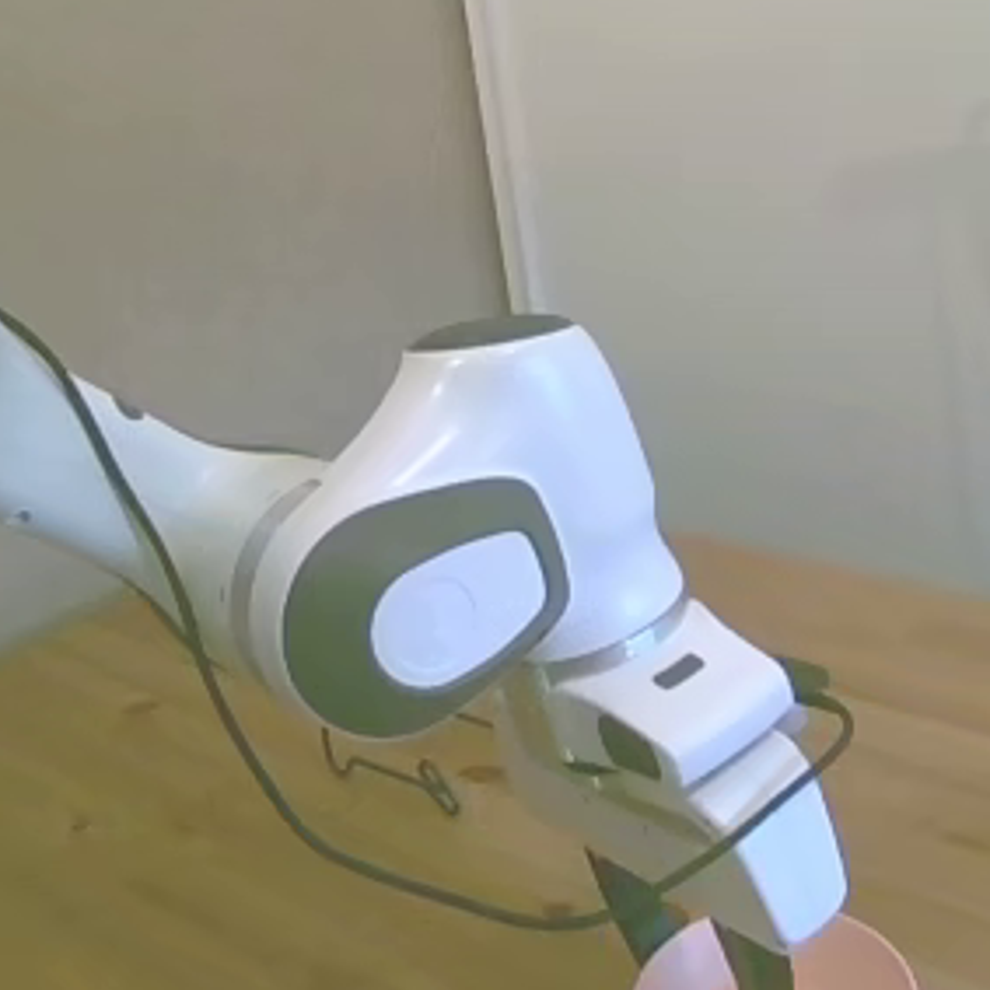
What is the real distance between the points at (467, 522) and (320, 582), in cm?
5.4
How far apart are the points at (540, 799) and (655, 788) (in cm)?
13.9
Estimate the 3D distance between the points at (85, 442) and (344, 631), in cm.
14.0
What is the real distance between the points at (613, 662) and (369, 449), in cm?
12.9
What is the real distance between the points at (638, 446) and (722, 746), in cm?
11.9
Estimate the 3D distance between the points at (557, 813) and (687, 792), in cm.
14.7
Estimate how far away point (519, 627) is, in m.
0.49
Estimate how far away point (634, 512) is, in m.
0.54
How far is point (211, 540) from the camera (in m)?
0.53
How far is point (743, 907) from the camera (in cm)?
52.7
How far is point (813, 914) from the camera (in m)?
0.51
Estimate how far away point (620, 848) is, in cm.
59.6
